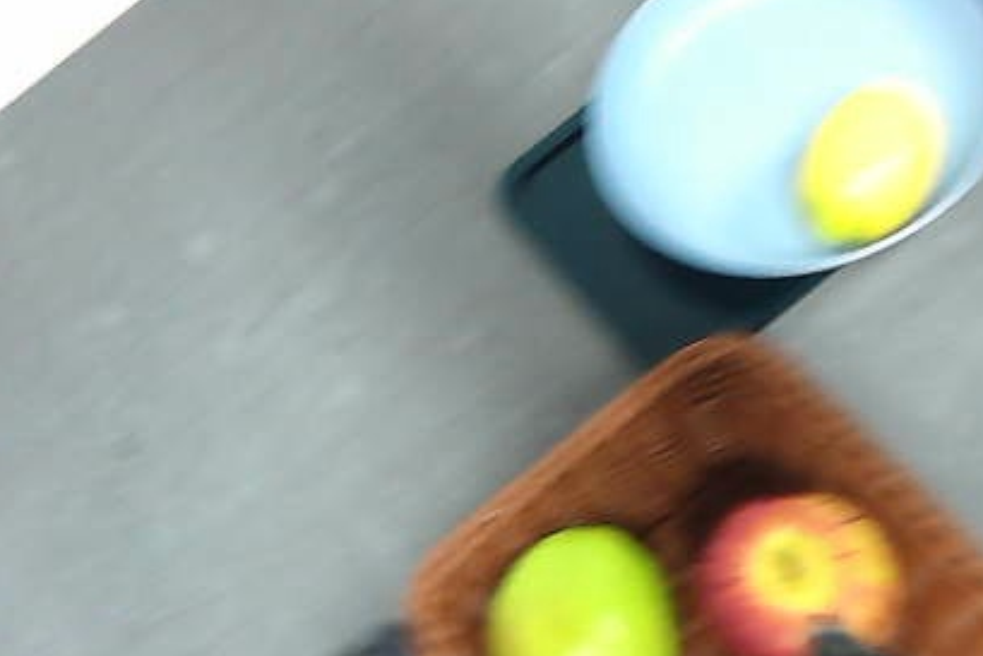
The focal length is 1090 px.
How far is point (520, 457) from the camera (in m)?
0.54
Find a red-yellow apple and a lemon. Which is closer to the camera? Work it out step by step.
Red-yellow apple: at (791, 565), depth ~ 40.1 cm
Lemon: at (871, 167), depth ~ 48.3 cm
Comparison: 40.1 < 48.3
Answer: red-yellow apple
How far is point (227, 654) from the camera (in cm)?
54.4
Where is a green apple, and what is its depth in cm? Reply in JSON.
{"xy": [582, 642], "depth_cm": 41.1}
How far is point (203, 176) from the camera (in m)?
0.66
